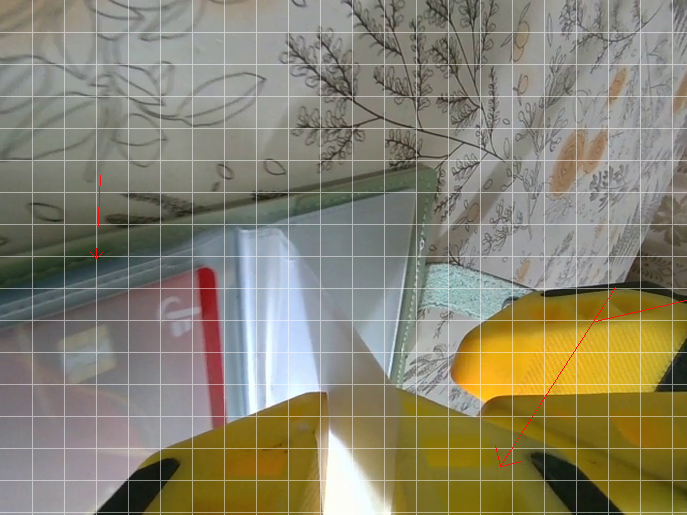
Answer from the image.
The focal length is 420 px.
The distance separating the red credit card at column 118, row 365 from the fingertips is 5.1cm.
